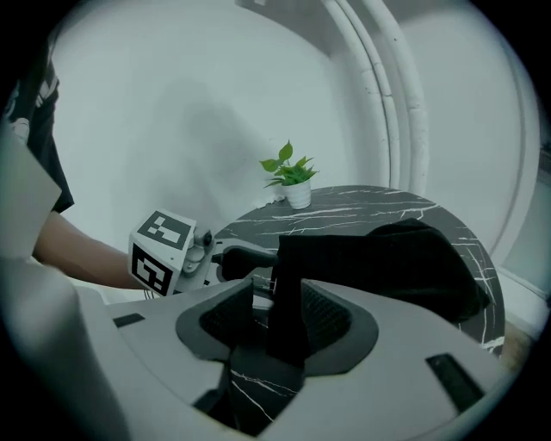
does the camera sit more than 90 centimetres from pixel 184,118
No.

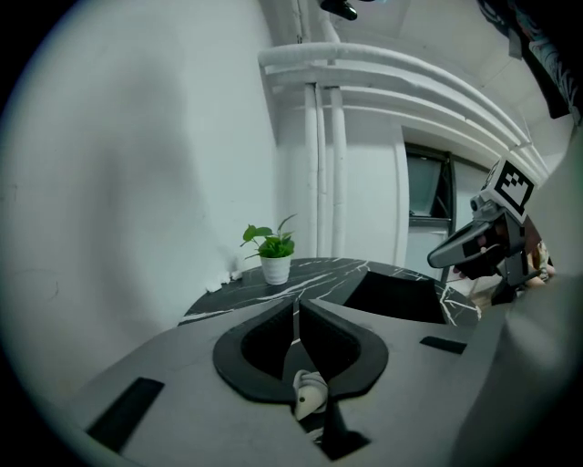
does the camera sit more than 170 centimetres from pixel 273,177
No.

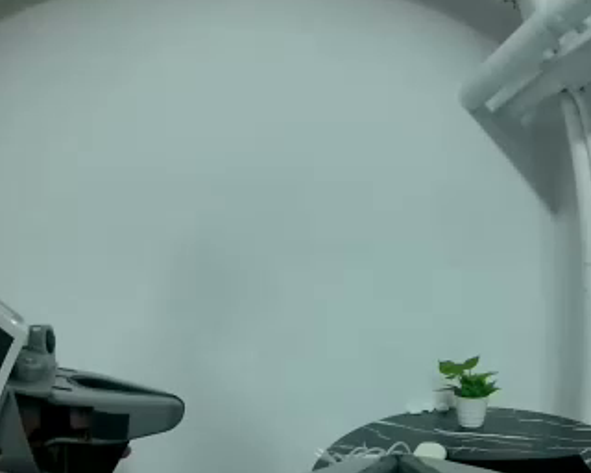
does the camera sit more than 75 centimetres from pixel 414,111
Yes.

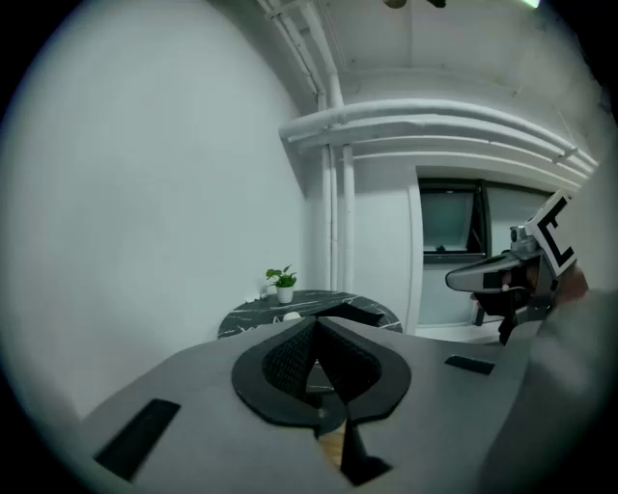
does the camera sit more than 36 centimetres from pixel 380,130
Yes.

